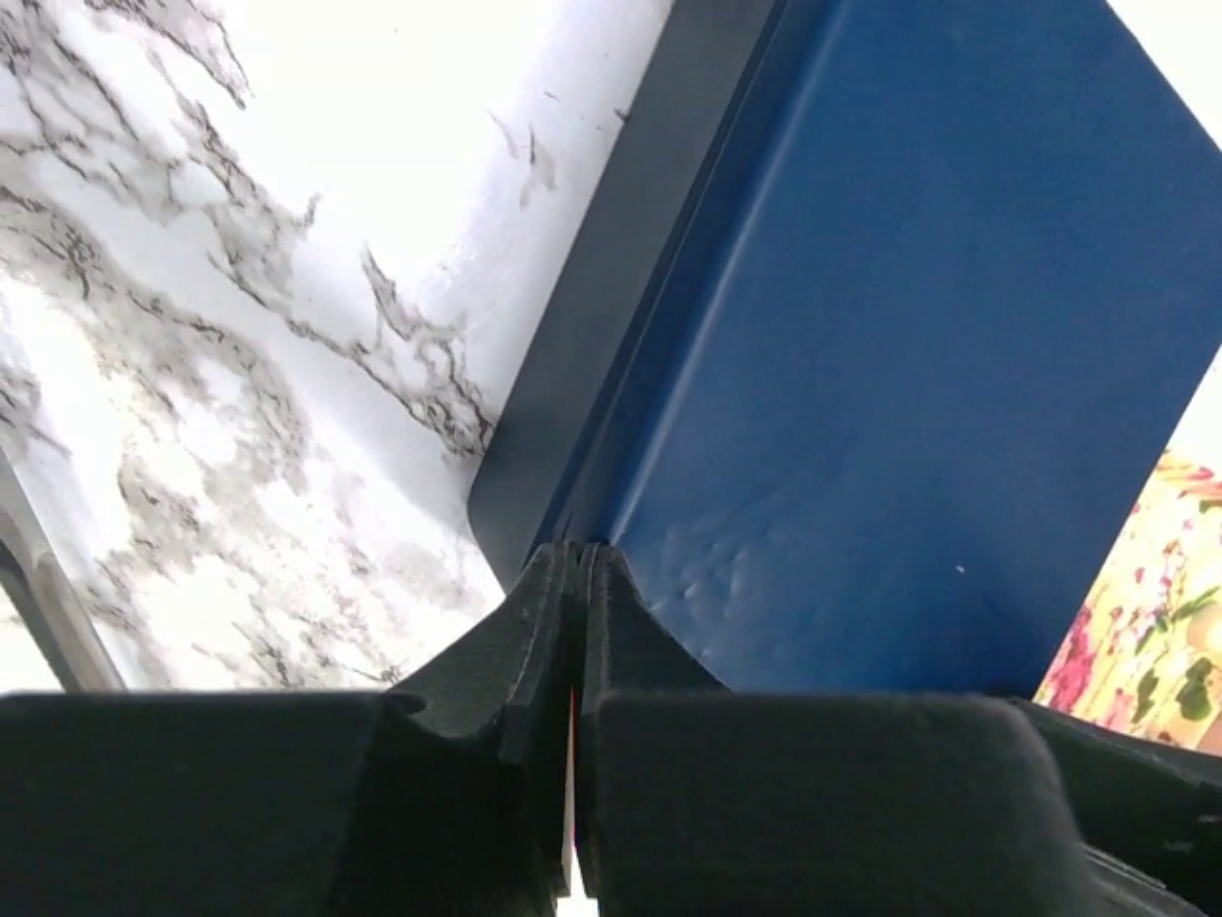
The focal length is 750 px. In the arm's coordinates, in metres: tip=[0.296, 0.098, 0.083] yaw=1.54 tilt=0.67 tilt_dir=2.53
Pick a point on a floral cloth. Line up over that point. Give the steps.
Floral cloth: at (1135, 669)
Where the gripper would land: (537, 511)
Gap right in the picture ≈ 0.333 m
Gap up in the picture ≈ -0.157 m
Picture right, in the arm's axes = (cos(yaw), sin(yaw)) = (cos(1.54), sin(1.54)) = (0.031, 1.000)
Picture up, in the arm's axes = (-sin(yaw), cos(yaw)) = (-1.000, 0.031)
Move = gap right * picture right + gap up * picture up = 0.333 * (0.031, 1.000) + (-0.157) * (-1.000, 0.031) = (0.167, 0.328) m
Target = tip + move = (0.296, 0.098) + (0.167, 0.328) = (0.463, 0.426) m
Distance to move = sqrt(0.167^2 + 0.328^2) = 0.368 m
Lined up already (within 0.02 m)? 0.368 >= 0.02, so no
